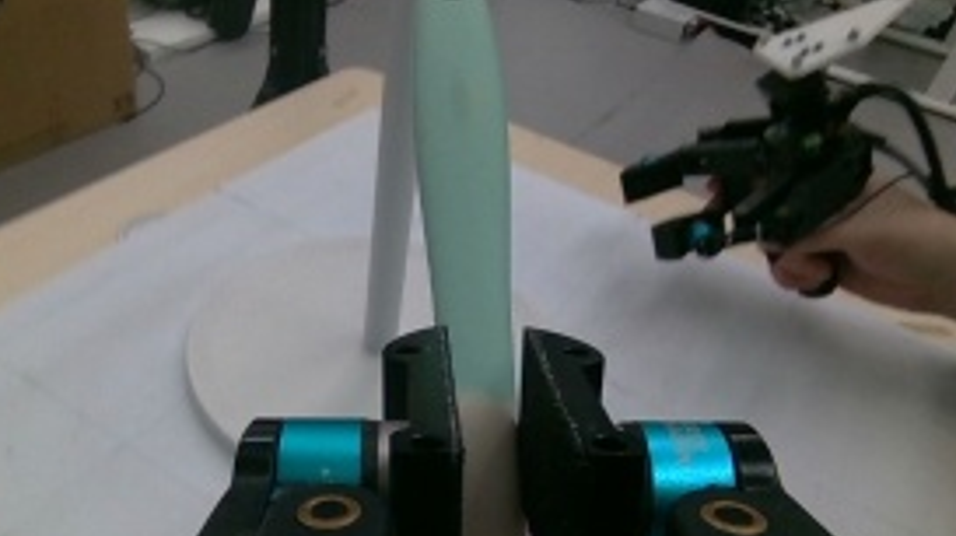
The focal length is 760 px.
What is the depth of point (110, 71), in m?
1.810
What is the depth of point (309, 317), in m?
0.441
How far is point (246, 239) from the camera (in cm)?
50.8
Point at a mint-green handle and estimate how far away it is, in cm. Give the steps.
Pixel: (460, 145)
Endpoints: (423, 191), (510, 184)
Size in pixels = √((510 − 423)² + (191 − 184)²) = 87 px
Actual size ≈ 1.5 cm
Distance = focal length × actual size / size in pixels = 760 × 1.5 / 87 = 13.1 cm
